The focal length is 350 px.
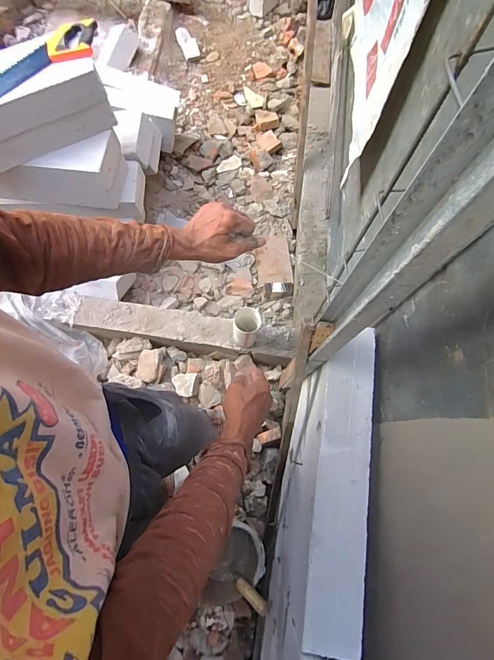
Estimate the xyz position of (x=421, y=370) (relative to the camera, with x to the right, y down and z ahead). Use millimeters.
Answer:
(292, 67, 589)

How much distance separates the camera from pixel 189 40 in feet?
7.278

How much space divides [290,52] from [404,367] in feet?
8.199

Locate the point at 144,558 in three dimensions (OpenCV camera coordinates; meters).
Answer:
(-0.098, 0.218, 0.338)

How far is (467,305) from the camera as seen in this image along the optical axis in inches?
18.82

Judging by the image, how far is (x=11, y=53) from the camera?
1069 mm

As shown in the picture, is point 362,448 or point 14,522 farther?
point 362,448

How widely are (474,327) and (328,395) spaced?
355 mm

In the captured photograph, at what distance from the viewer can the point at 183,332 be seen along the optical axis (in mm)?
1500

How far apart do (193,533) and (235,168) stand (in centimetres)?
200.0

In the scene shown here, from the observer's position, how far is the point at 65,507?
30.8cm

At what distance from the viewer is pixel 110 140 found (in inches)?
49.52

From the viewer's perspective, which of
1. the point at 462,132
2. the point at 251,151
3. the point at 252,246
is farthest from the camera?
the point at 251,151

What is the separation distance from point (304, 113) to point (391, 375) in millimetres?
1508

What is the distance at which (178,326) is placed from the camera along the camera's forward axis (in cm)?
150.6

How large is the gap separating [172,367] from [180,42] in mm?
2094

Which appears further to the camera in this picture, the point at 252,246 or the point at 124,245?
the point at 252,246

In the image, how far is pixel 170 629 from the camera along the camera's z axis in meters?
0.294

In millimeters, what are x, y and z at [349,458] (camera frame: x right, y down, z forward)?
(206, 259, 712)

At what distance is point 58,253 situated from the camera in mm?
428

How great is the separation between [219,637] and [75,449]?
1.324 m

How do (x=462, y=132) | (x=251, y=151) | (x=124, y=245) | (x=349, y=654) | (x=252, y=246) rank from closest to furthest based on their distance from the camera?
(x=462, y=132) → (x=124, y=245) → (x=252, y=246) → (x=349, y=654) → (x=251, y=151)

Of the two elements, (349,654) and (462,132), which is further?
(349,654)
